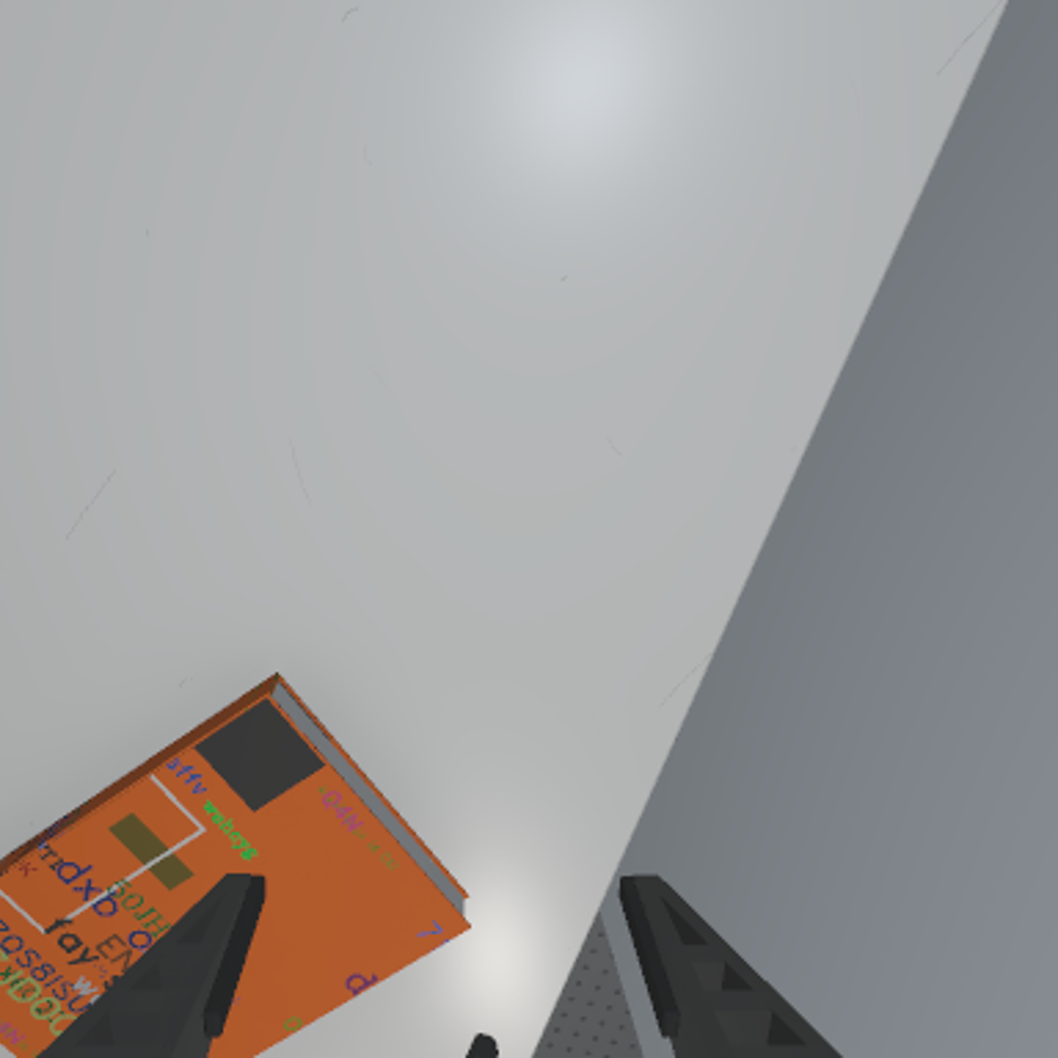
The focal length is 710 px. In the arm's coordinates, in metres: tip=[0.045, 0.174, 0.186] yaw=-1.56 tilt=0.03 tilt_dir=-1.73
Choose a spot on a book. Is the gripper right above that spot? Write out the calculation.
Book: at (166, 855)
Where the gripper would land: (432, 579)
Offset right in the picture ≈ -0.105 m
Offset up in the picture ≈ -0.108 m
Picture right, in the arm's axes = (cos(yaw), sin(yaw)) = (cos(-1.56), sin(-1.56)) = (0.011, -1.000)
Picture up, in the arm's axes = (-sin(yaw), cos(yaw)) = (1.000, 0.011)
Move = offset right × picture right + offset up × picture up = -0.105 × (0.011, -1.000) + (-0.108) × (1.000, 0.011) = (-0.109, 0.104) m
New position = tip + move = (0.045, 0.174) + (-0.109, 0.104) = (-0.064, 0.278) m
Length of the move = √((-0.109)² + 0.104²) = 0.151 m
Lined up (within 0.02 m)? 0.151 ≥ 0.02, so no
